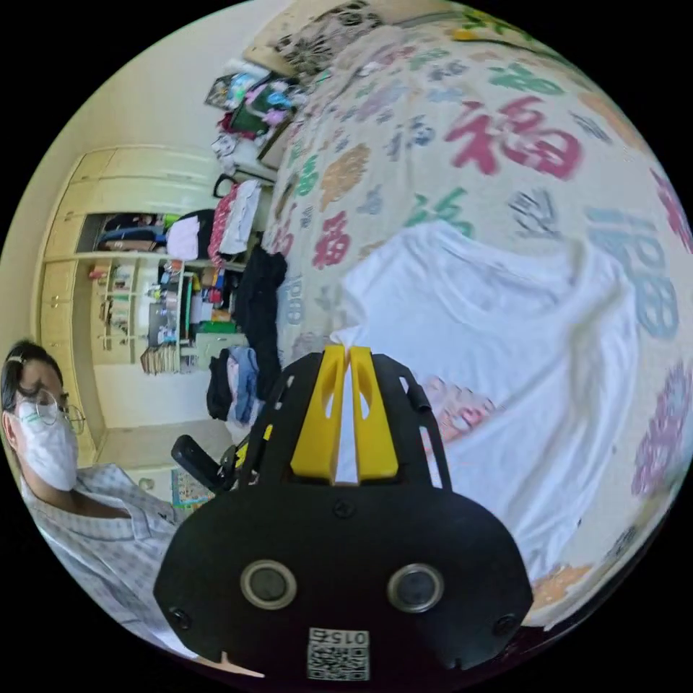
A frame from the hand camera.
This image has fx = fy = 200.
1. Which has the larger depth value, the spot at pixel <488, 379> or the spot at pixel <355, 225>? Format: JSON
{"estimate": "spot at pixel <355, 225>"}
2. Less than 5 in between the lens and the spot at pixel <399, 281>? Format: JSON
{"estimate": false}
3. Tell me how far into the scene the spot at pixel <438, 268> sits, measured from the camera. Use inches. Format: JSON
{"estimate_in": 8.0}
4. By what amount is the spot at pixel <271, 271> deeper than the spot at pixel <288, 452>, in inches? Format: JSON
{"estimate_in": 15.8}
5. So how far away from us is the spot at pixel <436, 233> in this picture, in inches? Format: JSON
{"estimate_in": 7.9}
